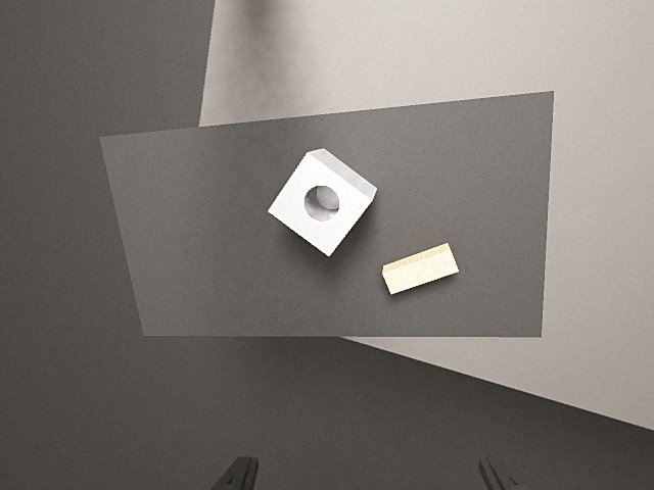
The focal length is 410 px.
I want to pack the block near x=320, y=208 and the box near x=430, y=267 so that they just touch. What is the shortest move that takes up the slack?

55 mm.

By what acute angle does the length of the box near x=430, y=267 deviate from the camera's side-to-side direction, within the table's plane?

24 deg.

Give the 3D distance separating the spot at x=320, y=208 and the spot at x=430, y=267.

121 mm.

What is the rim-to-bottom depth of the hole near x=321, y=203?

55 mm.

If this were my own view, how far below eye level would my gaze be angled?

71 deg.

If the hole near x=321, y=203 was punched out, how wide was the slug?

31 mm.

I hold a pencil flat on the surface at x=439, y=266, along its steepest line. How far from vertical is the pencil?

90 deg.

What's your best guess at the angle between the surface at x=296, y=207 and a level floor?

0 deg.

